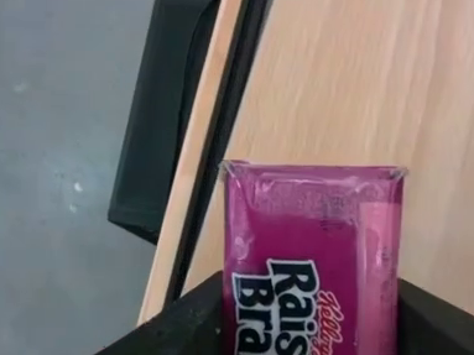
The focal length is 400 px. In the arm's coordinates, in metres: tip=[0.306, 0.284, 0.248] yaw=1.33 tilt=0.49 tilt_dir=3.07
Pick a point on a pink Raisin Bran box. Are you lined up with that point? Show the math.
Pink Raisin Bran box: at (314, 295)
Going straight down, the gripper lands at: (304, 287)
Offset right in the image ~ 0.002 m
Offset up in the image ~ 0.000 m
Image right, in the arm's axes = (cos(yaw), sin(yaw)) = (cos(1.33), sin(1.33)) = (0.238, 0.971)
Image up, in the arm's axes = (-sin(yaw), cos(yaw)) = (-0.971, 0.238)
Move = offset right * image right + offset up * image up = 0.002 * (0.238, 0.971) + 0.000 * (-0.971, 0.238) = (0.000, 0.002) m
Goal = tip + move = (0.306, 0.284) + (0.000, 0.002) = (0.306, 0.286) m
Distance to move = sqrt(0.000**2 + 0.002**2) = 0.002 m
Lined up (within 0.02 m)? 0.002 < 0.02, so yes
